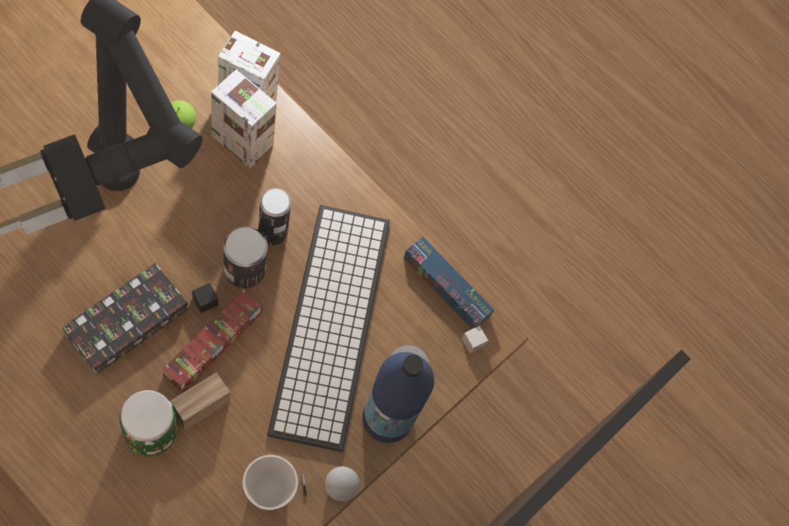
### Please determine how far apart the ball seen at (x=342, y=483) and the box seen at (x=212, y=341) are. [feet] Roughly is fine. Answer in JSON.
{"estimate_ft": 1}

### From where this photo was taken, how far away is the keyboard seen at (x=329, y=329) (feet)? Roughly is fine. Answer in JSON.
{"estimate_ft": 7}

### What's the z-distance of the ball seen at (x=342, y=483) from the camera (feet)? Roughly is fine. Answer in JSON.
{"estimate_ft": 7}

